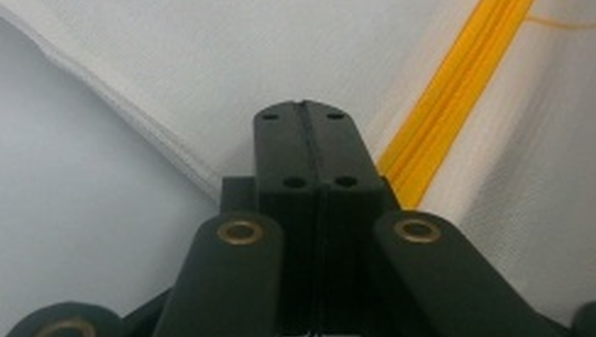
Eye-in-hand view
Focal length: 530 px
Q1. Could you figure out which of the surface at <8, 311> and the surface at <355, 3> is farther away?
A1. surface at <355, 3>

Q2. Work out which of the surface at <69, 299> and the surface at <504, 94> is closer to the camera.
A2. surface at <69, 299>

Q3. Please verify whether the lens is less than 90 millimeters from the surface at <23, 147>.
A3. Nope

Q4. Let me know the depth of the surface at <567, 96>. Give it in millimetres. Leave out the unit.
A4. 118

